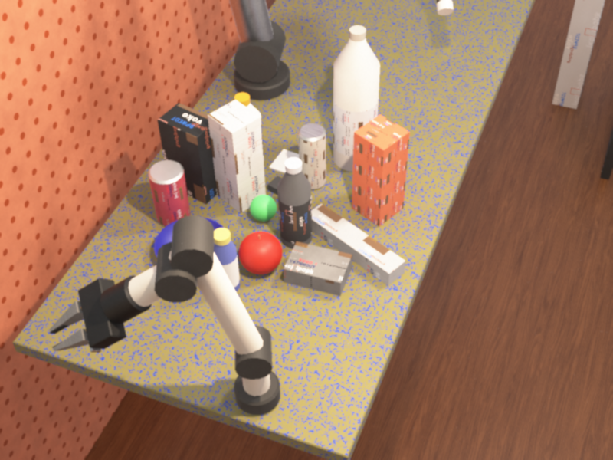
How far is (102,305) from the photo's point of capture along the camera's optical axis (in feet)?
4.046

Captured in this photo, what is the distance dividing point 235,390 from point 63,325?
0.295m

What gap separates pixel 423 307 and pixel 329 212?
109.0cm

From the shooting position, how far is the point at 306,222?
163.7 cm

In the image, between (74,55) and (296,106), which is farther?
(296,106)

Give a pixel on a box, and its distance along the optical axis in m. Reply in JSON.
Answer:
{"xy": [357, 244], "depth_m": 1.635}

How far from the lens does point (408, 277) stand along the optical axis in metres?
1.622

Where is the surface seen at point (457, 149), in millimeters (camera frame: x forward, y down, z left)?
(1865, -168, -318)

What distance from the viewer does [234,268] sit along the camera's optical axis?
1.563 metres

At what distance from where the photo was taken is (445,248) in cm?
287.3

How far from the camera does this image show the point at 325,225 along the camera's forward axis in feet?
5.484

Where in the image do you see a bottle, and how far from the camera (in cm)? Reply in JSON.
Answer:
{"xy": [353, 94], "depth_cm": 168.3}

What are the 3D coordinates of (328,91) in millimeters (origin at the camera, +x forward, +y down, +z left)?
(2012, -313, -49)

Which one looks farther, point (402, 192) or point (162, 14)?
point (162, 14)

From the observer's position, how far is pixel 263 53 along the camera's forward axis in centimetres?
190.9

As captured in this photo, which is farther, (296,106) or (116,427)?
(116,427)

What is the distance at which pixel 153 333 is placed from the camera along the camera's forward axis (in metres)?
1.544

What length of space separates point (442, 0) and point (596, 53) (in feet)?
7.047
